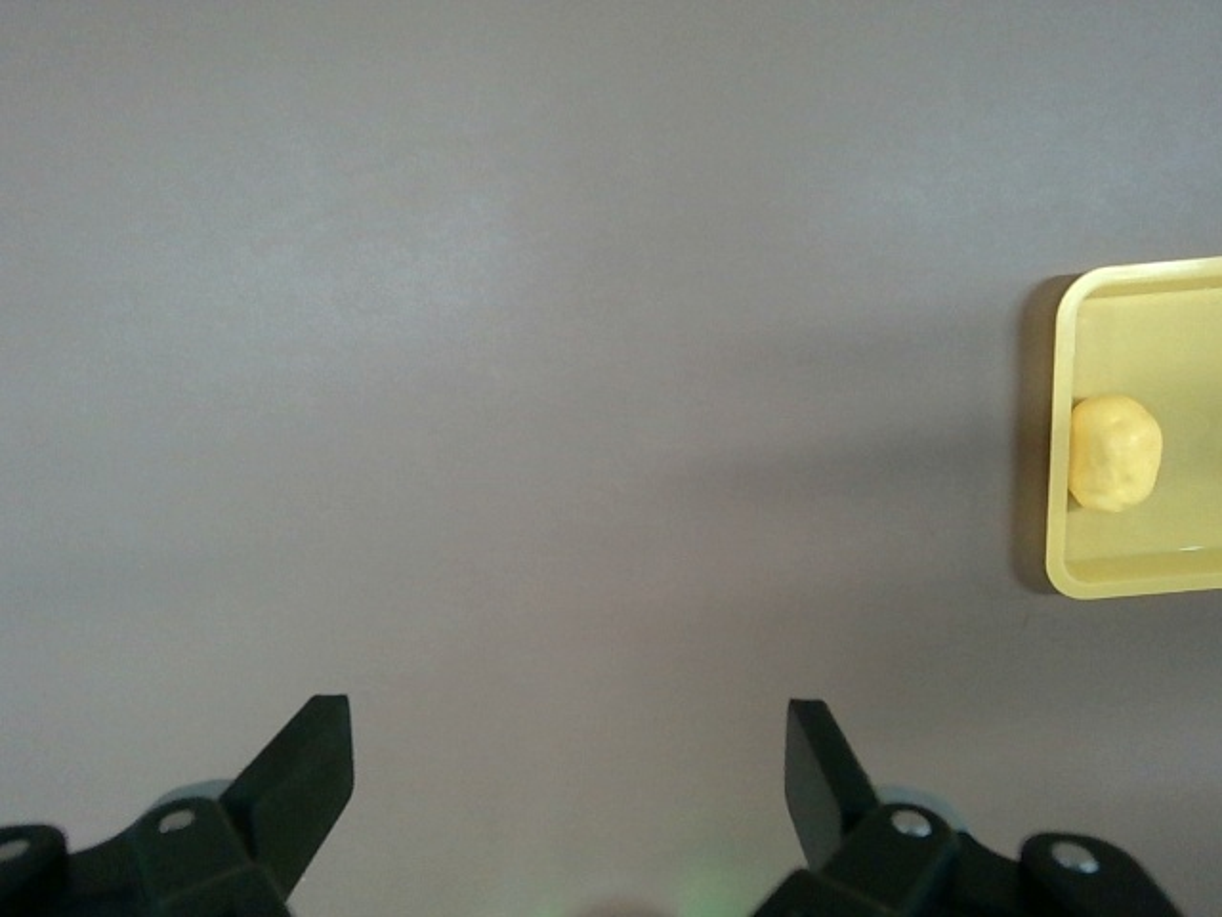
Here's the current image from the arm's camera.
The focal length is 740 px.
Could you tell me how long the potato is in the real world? around 3.5 inches
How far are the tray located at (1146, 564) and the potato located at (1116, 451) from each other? around 4.5 inches
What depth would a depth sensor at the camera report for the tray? around 23.5 inches
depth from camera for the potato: around 21.7 inches
